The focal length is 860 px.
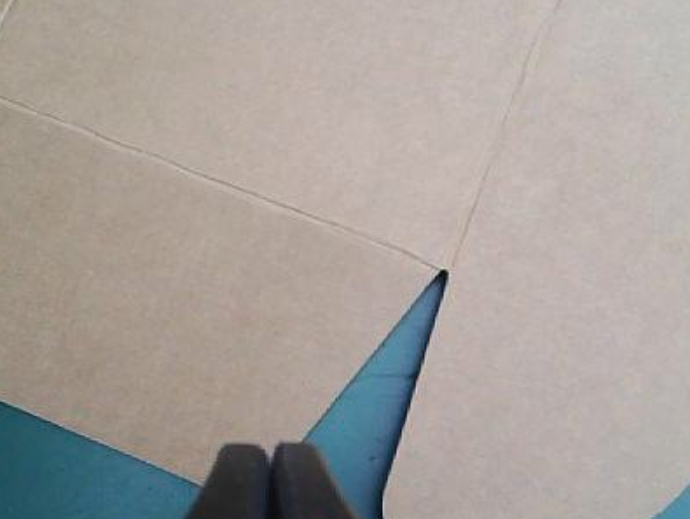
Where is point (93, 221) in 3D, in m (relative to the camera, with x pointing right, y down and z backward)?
(-0.089, -0.014, -0.298)

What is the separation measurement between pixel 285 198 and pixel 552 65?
0.107m

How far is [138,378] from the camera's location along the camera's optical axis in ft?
0.941

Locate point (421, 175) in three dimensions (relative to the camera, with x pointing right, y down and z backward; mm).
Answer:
(27, -29, -308)

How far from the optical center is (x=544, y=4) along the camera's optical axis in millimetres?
325

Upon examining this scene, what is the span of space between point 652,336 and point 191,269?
156 millimetres

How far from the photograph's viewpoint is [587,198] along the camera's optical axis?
0.310 metres

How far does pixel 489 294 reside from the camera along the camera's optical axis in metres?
0.300

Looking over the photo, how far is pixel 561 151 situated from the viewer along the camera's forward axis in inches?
12.32

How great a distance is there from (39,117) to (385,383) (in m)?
0.156

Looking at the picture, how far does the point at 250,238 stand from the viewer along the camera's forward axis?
30.0 cm

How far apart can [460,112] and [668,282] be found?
0.091m

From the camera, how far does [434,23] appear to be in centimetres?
32.1

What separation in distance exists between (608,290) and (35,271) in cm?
19.6

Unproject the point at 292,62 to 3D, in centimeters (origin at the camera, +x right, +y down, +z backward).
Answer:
(-1.9, -7.2, -31.5)

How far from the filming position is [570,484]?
0.288 meters

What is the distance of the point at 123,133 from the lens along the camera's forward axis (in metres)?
0.306

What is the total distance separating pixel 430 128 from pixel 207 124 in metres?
0.080
